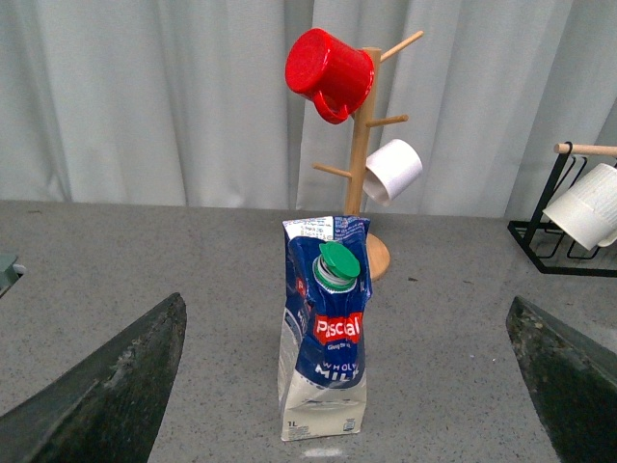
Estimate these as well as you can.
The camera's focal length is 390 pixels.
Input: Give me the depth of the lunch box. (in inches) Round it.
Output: No lunch box in this image.
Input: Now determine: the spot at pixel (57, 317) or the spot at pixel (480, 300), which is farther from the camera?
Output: The spot at pixel (480, 300).
